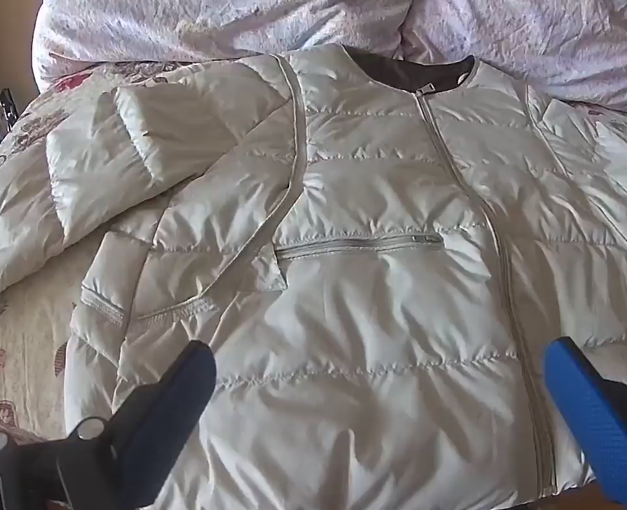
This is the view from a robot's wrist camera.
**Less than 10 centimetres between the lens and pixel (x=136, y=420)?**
yep

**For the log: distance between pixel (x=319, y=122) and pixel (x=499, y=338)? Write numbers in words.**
twenty-nine centimetres

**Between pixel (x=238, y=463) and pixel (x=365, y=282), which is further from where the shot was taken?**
pixel (x=365, y=282)

